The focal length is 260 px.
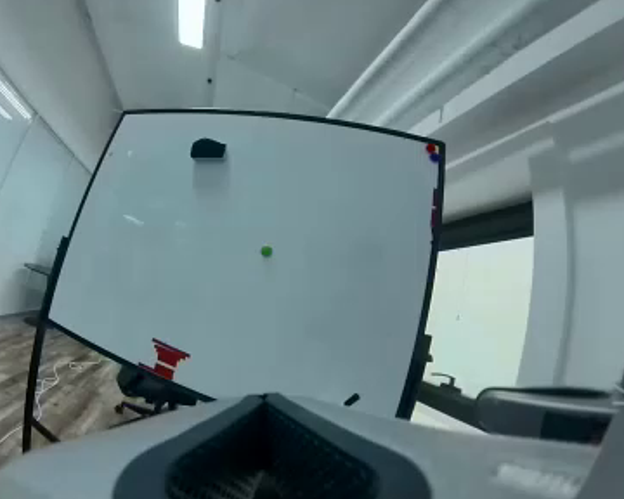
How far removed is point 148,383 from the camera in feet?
4.00

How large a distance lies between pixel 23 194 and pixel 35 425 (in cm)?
308.0

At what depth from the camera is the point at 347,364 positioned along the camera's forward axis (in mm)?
623

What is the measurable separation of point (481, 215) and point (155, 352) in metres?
1.40

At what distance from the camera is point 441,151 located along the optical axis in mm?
769

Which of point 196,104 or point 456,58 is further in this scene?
point 196,104

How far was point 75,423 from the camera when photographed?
102.9 cm

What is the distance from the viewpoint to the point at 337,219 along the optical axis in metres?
0.71

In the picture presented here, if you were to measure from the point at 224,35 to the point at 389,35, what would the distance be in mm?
1401

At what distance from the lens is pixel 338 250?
69.3cm

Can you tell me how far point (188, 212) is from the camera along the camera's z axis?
0.72 meters

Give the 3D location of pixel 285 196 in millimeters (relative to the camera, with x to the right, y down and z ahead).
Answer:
(-73, -150, 729)

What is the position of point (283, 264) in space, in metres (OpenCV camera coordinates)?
(-0.074, 0.039, 0.682)

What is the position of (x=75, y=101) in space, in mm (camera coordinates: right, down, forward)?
(-2837, -1951, 2183)

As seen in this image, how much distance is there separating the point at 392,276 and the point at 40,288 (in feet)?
15.45

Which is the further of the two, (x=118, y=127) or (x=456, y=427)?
(x=456, y=427)

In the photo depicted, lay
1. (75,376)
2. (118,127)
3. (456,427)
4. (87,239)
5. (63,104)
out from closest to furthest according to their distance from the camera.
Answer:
(87,239) < (118,127) < (456,427) < (75,376) < (63,104)

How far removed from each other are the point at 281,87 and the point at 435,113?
1.85m

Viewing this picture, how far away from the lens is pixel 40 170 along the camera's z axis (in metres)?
2.09

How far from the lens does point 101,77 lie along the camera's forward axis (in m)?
2.43

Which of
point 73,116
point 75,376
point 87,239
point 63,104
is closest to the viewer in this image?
point 87,239

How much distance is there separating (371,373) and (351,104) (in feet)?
3.32

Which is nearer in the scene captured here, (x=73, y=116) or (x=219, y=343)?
(x=219, y=343)
